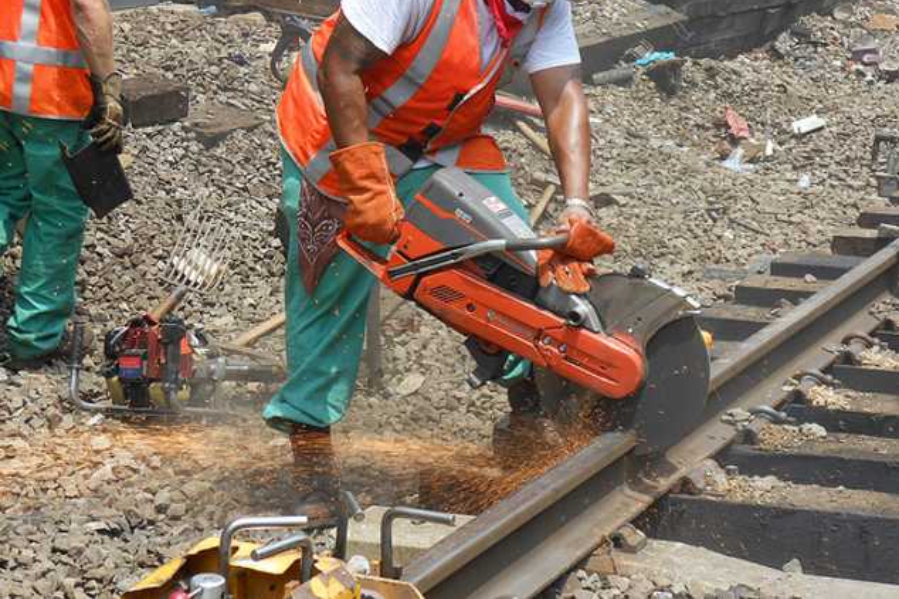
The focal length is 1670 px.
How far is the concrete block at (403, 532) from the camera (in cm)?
423.0
